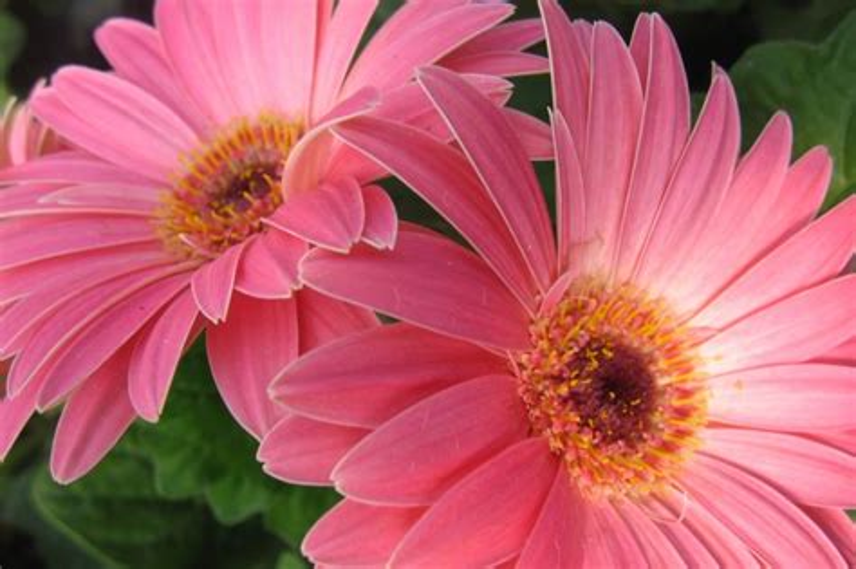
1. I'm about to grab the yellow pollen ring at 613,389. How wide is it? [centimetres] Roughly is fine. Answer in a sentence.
A grasp on the yellow pollen ring at 613,389 requires a jaw opening of about 3 cm.
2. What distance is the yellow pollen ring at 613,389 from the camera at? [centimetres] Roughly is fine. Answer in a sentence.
The range from the camera to the yellow pollen ring at 613,389 is 21 cm.
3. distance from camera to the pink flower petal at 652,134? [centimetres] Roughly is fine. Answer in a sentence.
Relative to the camera, the pink flower petal at 652,134 sits at a depth of 19 cm.
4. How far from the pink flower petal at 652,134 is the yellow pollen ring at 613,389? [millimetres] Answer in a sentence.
The distance separating the yellow pollen ring at 613,389 and the pink flower petal at 652,134 is roughly 39 mm.
